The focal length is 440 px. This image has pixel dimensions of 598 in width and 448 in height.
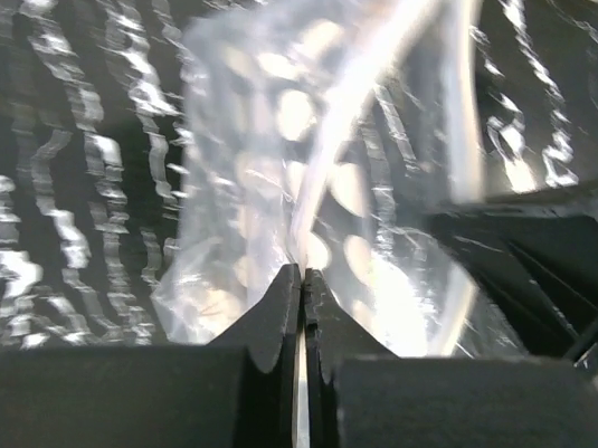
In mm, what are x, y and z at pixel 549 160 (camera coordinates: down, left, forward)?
(-55, -217, 370)

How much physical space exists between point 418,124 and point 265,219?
155 mm

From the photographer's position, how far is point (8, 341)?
38.4cm

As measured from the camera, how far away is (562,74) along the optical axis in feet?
1.208

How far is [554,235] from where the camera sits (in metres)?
0.141

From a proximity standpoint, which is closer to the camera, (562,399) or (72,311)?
(562,399)

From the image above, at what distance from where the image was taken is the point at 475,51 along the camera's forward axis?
37.0cm

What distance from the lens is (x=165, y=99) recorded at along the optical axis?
1.237ft

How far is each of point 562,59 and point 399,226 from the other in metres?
0.203

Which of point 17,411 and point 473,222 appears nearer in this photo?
point 17,411

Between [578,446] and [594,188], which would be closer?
[578,446]

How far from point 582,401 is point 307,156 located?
34.9 centimetres

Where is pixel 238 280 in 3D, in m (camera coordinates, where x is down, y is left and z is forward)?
(0.049, 0.052, 0.377)

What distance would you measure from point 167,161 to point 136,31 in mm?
116

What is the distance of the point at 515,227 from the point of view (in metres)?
0.155

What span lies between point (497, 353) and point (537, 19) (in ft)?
0.960

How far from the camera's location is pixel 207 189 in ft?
1.238

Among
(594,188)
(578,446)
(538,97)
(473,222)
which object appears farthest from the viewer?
(538,97)

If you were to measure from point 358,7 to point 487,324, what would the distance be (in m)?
0.297

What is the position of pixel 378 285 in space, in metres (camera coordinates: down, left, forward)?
(0.053, -0.069, 0.378)

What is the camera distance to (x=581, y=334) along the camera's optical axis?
5.46 inches

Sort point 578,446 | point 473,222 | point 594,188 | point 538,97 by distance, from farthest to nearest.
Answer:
point 538,97 → point 473,222 → point 594,188 → point 578,446

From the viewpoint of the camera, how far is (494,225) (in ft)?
0.537
